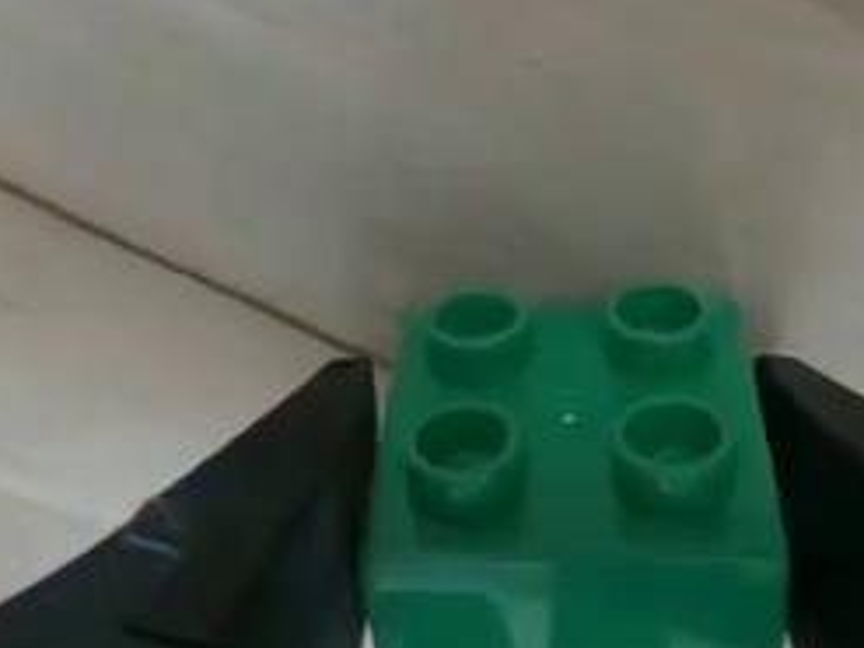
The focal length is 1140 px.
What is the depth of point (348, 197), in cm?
11.2
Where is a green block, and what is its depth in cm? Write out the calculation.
Pixel: (575, 569)
Opposite edges: (372, 499), (774, 499)
Size in the image = 774 - 372 = 402 px
Real size ≈ 3.1 cm
Depth = focal length × real size / size in the image = 1140 × 3.1 / 402 = 8.8 cm
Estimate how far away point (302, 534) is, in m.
0.074
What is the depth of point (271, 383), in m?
0.125
